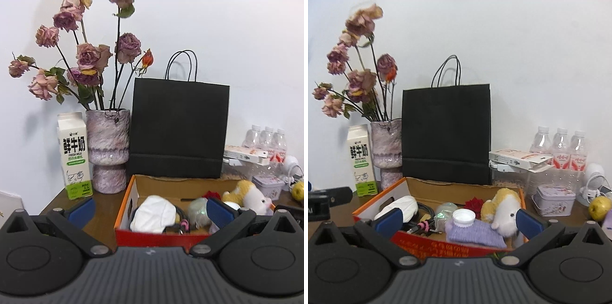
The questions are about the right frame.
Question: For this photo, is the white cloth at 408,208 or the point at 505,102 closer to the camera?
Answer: the white cloth at 408,208

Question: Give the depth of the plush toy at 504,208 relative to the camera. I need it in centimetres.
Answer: ~31.2 centimetres

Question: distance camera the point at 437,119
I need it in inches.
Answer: ~17.8 inches

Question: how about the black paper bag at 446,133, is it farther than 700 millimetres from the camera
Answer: no

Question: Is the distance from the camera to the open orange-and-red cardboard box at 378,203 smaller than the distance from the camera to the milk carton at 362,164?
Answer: yes

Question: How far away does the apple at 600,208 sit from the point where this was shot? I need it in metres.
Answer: ~0.320 metres

